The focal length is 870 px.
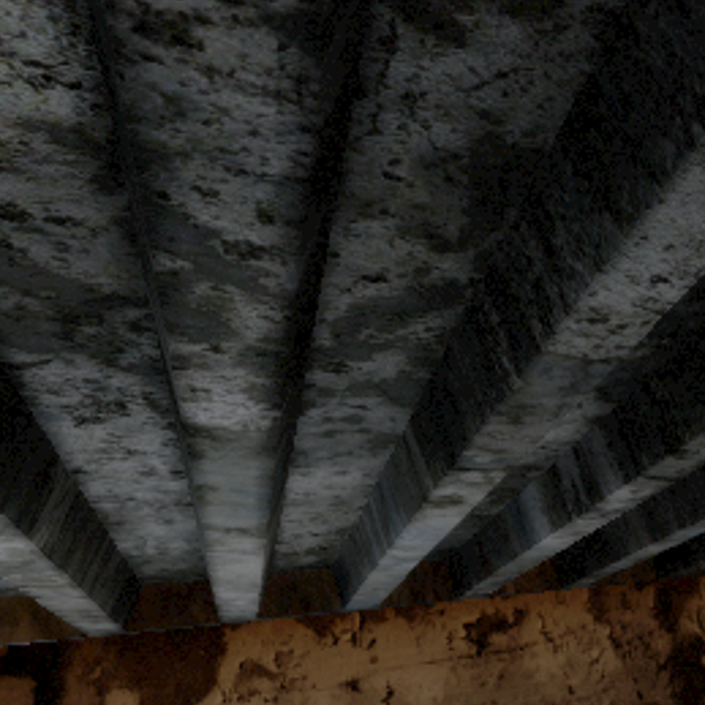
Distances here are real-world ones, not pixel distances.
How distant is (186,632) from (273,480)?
2.55 metres

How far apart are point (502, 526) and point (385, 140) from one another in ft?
8.23

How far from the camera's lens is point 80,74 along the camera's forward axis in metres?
0.98

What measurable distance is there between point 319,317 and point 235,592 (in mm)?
2065

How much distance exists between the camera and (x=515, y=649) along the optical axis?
436cm

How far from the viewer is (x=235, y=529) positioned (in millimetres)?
2400

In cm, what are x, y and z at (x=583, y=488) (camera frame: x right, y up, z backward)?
(68, -40, -253)

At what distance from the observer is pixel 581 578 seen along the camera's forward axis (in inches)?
161

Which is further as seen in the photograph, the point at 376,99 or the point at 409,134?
the point at 409,134

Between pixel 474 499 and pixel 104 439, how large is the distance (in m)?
0.88

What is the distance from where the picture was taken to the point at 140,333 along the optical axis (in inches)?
64.1

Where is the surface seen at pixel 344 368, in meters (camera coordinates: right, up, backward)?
(0.00, -0.03, -1.84)

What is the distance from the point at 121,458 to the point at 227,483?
49cm

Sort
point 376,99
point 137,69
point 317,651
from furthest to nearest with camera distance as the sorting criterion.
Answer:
point 317,651
point 376,99
point 137,69

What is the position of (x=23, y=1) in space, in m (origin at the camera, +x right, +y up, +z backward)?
(-0.30, 0.34, -0.87)

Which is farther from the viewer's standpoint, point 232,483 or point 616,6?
point 232,483

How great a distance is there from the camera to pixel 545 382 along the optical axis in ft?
4.80

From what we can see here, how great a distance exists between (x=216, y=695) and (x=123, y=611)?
61 cm

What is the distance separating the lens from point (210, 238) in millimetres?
972

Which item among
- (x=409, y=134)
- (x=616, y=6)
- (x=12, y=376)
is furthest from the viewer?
(x=12, y=376)

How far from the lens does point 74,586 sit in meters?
2.99

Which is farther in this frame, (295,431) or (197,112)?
(295,431)

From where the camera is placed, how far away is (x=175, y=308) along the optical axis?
1.14m
